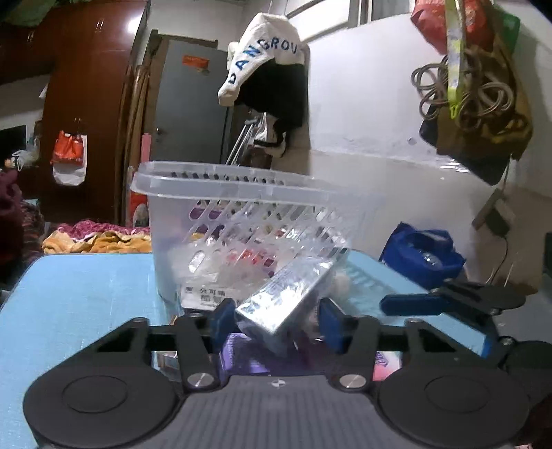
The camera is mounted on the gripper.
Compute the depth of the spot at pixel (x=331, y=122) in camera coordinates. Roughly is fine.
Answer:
112 cm
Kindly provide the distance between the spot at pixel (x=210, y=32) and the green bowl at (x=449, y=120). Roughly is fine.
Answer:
This photo doesn't show any green bowl.
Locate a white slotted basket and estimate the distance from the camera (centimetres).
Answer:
(x=242, y=214), 23 cm
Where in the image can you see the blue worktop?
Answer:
(x=79, y=287)
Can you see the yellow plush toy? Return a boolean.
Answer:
false
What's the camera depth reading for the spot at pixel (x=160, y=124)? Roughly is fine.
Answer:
215 cm
